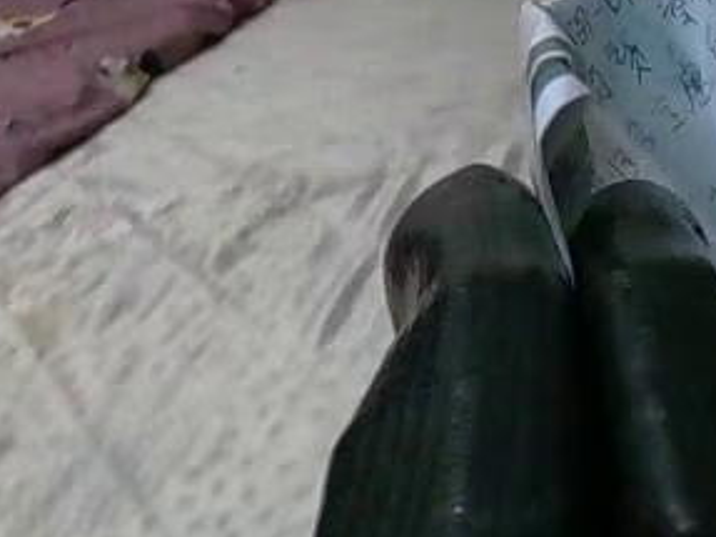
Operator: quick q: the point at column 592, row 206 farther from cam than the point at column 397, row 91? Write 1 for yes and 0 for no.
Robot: 0
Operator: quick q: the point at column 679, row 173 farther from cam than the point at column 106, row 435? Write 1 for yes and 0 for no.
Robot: 0
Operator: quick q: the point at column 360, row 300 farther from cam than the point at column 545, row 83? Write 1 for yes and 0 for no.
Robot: 1
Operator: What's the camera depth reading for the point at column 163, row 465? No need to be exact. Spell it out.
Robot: Four hundred forty-four millimetres
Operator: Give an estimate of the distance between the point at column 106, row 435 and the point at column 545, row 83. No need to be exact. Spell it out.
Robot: Three hundred ninety-two millimetres
